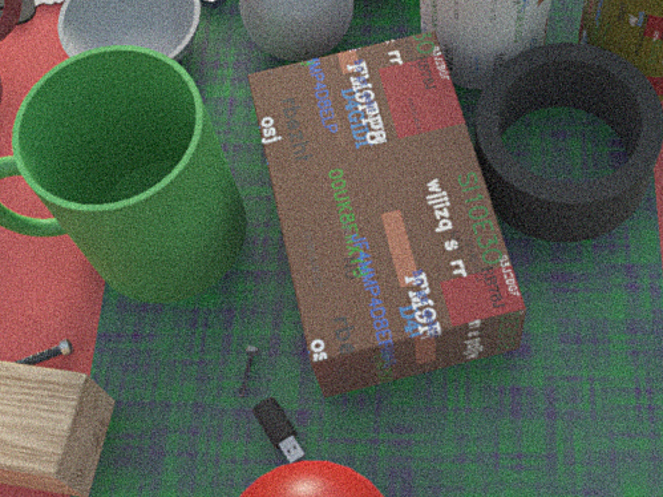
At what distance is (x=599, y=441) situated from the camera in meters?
0.52

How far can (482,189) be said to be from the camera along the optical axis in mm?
518

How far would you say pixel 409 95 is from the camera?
0.55 meters

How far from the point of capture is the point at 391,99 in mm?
546

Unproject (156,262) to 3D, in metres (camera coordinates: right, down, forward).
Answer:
(-0.088, 0.007, 0.528)

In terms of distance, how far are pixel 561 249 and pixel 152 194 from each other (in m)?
0.23

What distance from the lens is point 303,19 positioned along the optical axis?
579mm

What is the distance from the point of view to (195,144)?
0.48 m

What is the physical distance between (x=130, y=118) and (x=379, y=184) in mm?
142

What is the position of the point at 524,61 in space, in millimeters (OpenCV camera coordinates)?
(105, -102, 559)

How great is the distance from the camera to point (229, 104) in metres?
0.62

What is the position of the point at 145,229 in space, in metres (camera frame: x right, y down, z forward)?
(-0.088, -0.009, 0.495)

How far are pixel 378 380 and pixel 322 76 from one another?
0.16 m

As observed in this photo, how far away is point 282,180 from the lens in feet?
1.75

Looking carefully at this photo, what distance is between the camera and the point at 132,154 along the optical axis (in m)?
0.59
